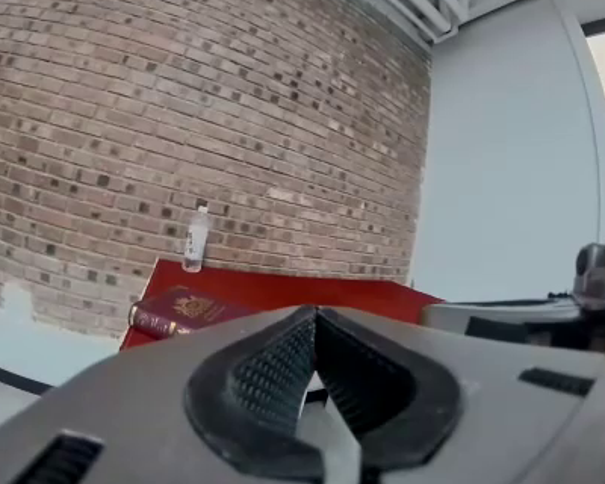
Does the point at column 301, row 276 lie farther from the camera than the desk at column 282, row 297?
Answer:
Yes.
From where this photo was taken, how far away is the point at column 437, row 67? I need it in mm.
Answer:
Approximately 1306 mm.
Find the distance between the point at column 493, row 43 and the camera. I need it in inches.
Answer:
Approximately 35.4 in.
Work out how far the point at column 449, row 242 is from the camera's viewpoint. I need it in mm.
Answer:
Approximately 1275 mm.
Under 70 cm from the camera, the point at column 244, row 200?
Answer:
No.
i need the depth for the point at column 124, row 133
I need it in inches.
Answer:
Approximately 25.8 in.
